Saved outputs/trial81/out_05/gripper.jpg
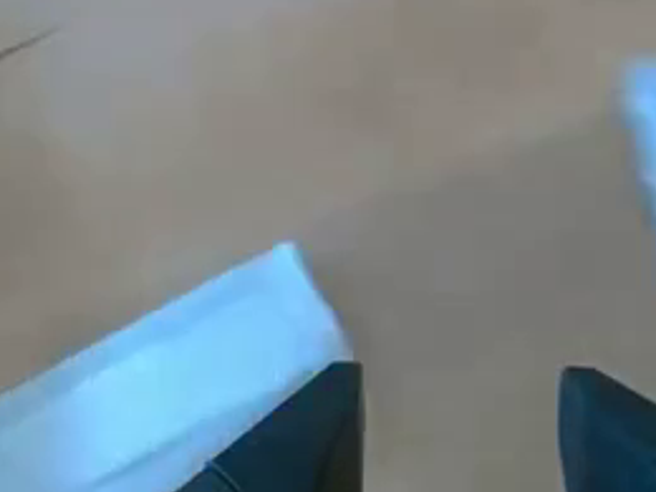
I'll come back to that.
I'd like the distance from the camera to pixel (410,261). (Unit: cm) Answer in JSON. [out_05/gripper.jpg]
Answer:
{"answer_cm": 18.4}
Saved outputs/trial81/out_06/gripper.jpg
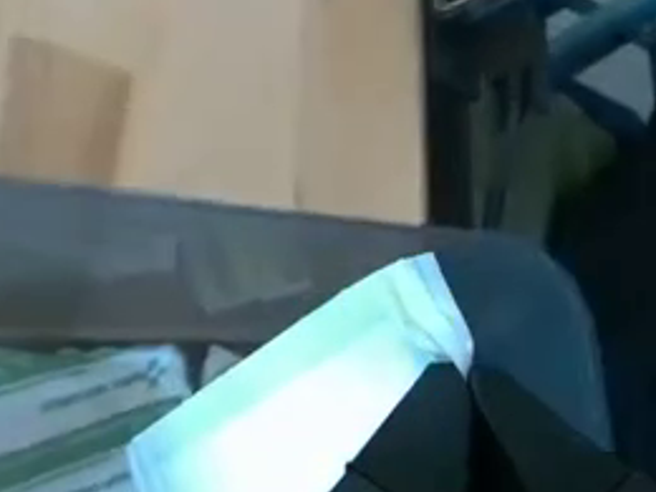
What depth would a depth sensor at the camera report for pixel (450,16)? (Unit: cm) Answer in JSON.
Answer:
{"answer_cm": 29.0}
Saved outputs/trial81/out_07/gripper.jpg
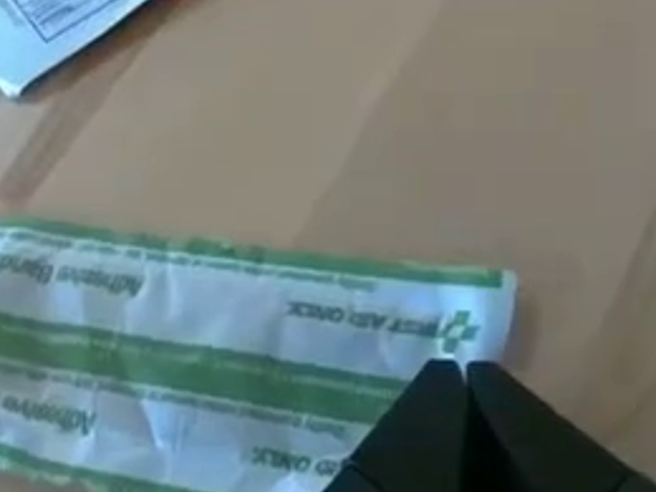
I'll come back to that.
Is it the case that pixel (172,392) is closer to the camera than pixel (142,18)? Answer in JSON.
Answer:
{"answer": true}
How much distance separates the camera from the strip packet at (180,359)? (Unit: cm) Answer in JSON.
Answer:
{"answer_cm": 12.6}
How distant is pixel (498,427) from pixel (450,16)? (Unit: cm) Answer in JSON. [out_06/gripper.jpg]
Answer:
{"answer_cm": 23.1}
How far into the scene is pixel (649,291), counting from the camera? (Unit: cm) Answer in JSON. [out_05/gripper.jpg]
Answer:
{"answer_cm": 16.9}
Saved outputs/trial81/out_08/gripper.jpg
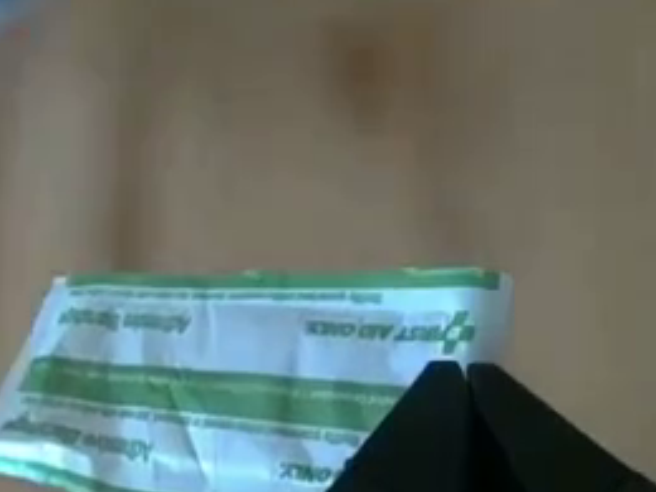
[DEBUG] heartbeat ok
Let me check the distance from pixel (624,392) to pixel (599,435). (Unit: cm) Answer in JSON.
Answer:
{"answer_cm": 1.7}
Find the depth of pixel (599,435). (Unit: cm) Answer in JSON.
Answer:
{"answer_cm": 26.3}
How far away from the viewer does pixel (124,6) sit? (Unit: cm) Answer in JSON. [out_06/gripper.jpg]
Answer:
{"answer_cm": 25.9}
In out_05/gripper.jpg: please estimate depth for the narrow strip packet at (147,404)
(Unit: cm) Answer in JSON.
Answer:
{"answer_cm": 19.8}
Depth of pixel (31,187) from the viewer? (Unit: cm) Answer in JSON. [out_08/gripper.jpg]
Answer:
{"answer_cm": 29.4}
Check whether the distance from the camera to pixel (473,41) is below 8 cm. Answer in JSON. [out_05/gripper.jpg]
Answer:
{"answer": false}
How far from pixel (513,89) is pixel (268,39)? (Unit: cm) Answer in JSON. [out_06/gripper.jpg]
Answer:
{"answer_cm": 8.8}
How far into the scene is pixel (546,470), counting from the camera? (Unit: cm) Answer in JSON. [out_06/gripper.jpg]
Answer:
{"answer_cm": 7.4}
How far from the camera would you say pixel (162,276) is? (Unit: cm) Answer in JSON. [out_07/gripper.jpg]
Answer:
{"answer_cm": 13.3}
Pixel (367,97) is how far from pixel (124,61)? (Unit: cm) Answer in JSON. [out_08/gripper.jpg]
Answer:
{"answer_cm": 8.9}
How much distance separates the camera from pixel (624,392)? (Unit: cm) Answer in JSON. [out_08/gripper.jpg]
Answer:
{"answer_cm": 26.7}
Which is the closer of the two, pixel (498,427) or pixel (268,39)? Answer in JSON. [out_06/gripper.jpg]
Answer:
{"answer": "pixel (498,427)"}
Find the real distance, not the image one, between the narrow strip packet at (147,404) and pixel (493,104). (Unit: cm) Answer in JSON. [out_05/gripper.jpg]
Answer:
{"answer_cm": 10.7}
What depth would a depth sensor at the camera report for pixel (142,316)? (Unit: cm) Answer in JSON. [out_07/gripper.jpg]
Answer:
{"answer_cm": 13.0}
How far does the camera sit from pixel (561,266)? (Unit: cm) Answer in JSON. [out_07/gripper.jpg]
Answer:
{"answer_cm": 12.3}
